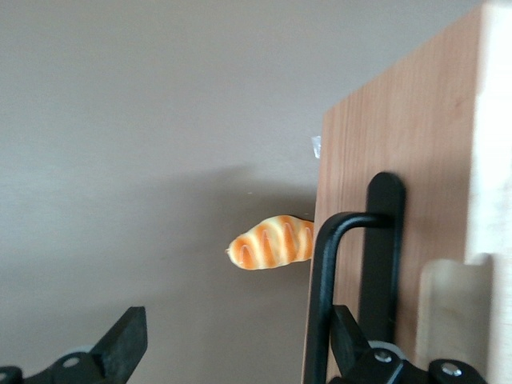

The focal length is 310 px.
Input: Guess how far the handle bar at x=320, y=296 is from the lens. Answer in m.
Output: 0.146m.
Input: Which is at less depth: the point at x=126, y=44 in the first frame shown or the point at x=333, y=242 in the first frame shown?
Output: The point at x=333, y=242 in the first frame shown.
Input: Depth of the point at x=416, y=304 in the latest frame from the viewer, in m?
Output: 0.134m.
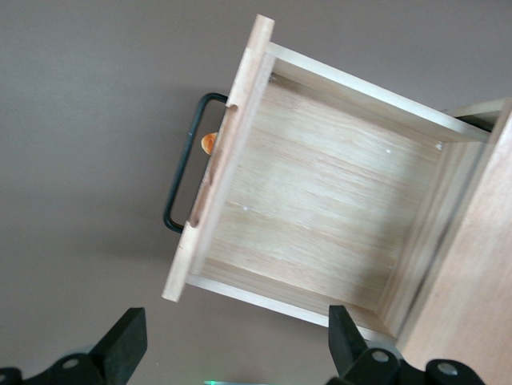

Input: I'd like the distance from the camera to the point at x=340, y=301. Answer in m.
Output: 0.451m.
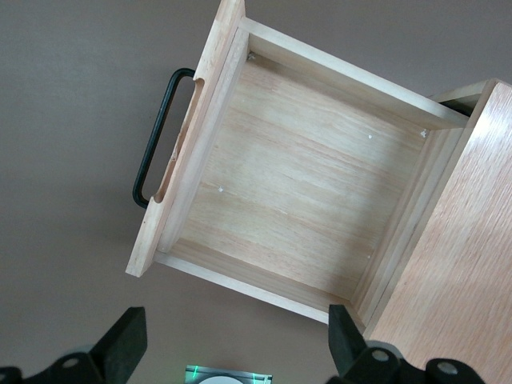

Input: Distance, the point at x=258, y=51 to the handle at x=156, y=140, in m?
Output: 0.163m.
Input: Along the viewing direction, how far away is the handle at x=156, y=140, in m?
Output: 0.369m.
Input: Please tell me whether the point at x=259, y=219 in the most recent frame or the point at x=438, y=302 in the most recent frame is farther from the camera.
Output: The point at x=259, y=219 in the most recent frame.
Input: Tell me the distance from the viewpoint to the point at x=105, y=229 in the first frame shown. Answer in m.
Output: 0.382m.
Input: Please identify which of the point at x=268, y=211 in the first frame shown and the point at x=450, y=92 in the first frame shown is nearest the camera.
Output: The point at x=450, y=92 in the first frame shown.
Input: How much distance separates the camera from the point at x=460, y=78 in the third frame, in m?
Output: 0.608m.
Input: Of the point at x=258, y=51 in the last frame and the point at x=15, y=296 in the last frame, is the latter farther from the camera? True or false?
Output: True.
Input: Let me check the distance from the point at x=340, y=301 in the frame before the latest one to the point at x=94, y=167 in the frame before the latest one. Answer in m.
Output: 0.523m.
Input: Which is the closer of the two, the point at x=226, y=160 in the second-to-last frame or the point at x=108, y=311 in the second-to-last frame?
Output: The point at x=226, y=160 in the second-to-last frame.
